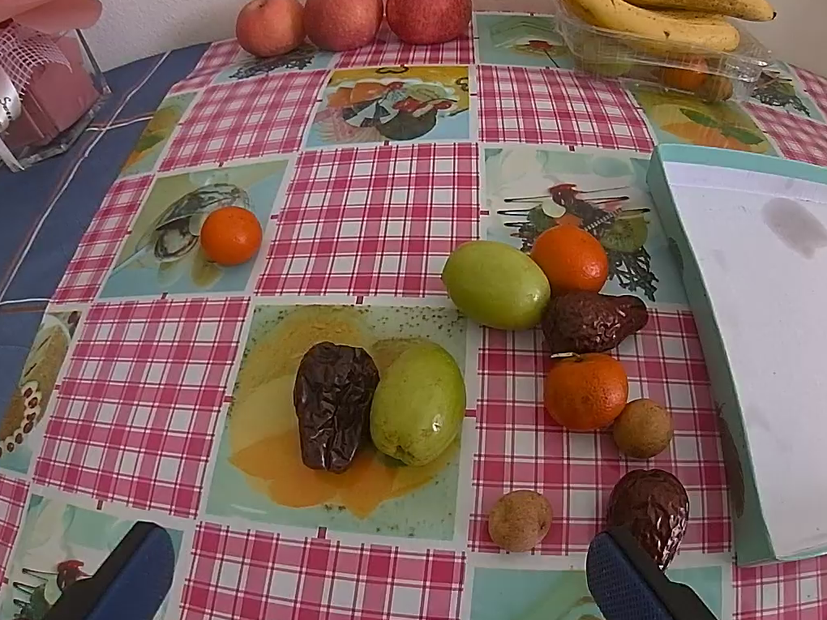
the green fruit at pixel (x=495, y=283) est. width	4.8 centimeters
depth to the dark wrinkled fruit at pixel (x=337, y=378)	19.7 centimeters
viewer distance to the green fruit at pixel (x=495, y=283)	20.5 centimeters
3D distance between the small round tan fruit at pixel (x=644, y=429) and the green fruit at pixel (x=495, y=283)	8.7 centimeters
